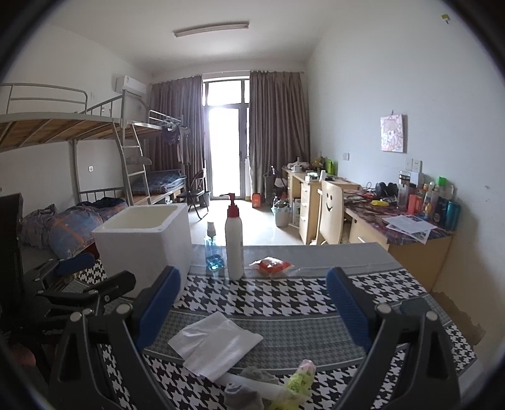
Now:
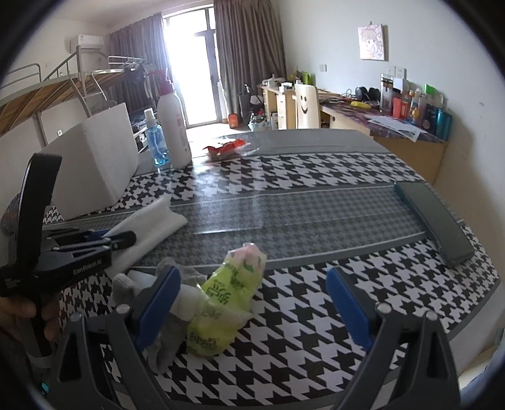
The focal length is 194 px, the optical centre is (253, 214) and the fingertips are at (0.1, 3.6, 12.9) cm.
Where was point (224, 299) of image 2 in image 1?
[298, 390]
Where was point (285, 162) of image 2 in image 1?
[321, 287]
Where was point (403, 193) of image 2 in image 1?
[405, 311]
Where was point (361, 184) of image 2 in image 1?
[376, 306]
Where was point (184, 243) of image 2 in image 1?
[255, 353]
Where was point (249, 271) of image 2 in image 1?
[308, 375]
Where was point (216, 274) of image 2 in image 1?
[294, 378]
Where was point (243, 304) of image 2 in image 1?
[305, 392]
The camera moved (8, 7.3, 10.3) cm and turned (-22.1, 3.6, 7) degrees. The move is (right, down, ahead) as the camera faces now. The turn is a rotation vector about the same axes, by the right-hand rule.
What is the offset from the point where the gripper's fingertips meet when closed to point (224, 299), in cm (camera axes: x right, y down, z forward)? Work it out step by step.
In image 1: (298, 390)
Lens distortion: too large to triangulate
Estimated depth ~ 11.3 cm
Right of the camera ~ -1.8 cm
Down from the camera ~ 5.3 cm
Offset = (right, down, depth) - fingertips = (-1.8, 5.3, 11.3) - (0.1, 3.6, 12.9) = (-1.9, 1.7, -1.6) cm
Between the fingers? maybe
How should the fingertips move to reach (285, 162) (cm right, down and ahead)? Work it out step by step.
In image 1: (321, 287)
Lens distortion: too large to triangulate
Estimated depth ~ 32.3 cm
Right of the camera ~ 5.6 cm
Down from the camera ~ -9.0 cm
Offset = (right, down, depth) - fingertips = (5.6, -9.0, 32.3) - (0.1, 3.6, 12.9) = (5.5, -12.6, 19.4) cm
Between the fingers? no
